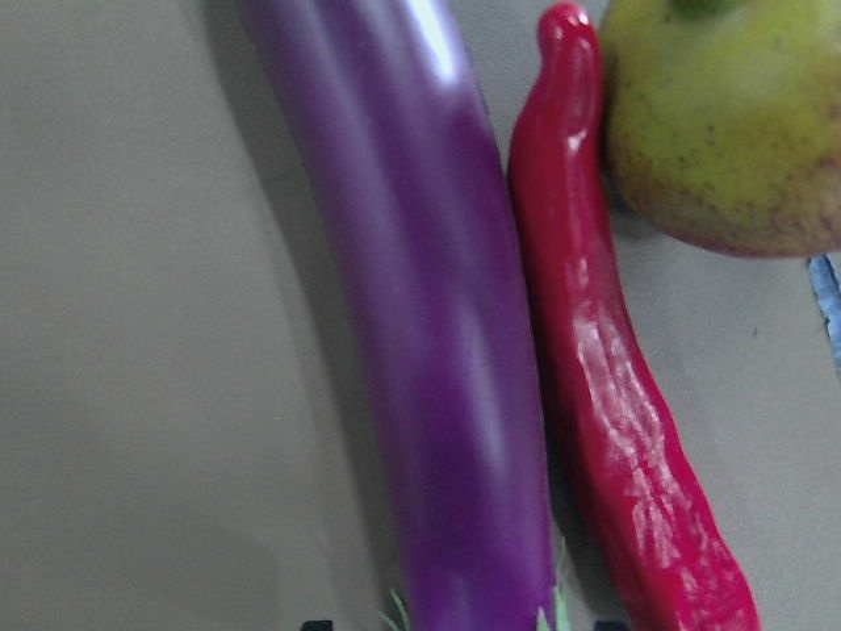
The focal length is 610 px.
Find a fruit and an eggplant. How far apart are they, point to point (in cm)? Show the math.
Fruit: at (724, 120), depth ≈ 12.0 cm
Eggplant: at (448, 327), depth ≈ 13.1 cm
Difference across the image ≈ 6.8 cm
Depth difference = 13.1 - 12.0 = 1.1 cm
Straight-line distance = √(difference across the image² + depth difference²) = √(6.8² + 1.1²) = 6.9 cm
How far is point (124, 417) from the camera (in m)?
0.15
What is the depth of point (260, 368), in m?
0.15
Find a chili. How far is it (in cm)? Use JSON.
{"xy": [616, 396], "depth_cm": 15.1}
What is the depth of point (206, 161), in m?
0.15
